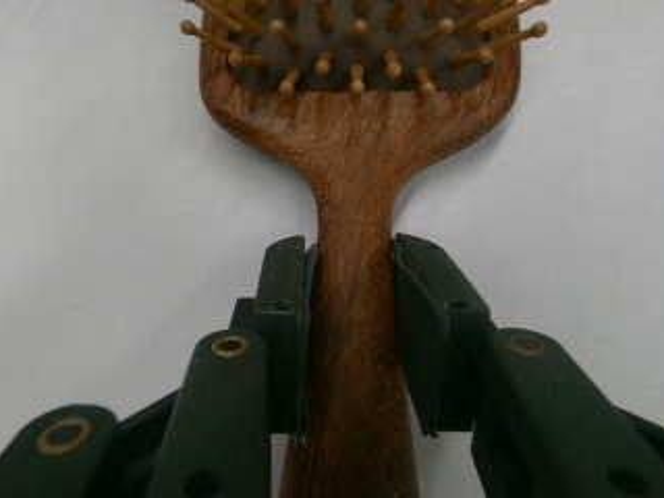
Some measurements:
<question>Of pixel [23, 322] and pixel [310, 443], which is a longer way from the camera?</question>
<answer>pixel [23, 322]</answer>
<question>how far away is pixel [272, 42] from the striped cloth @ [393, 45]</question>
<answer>no striped cloth in this image</answer>
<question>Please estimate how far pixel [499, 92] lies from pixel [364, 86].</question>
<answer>about 0.029 m</answer>
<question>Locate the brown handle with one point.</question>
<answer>[360, 343]</answer>
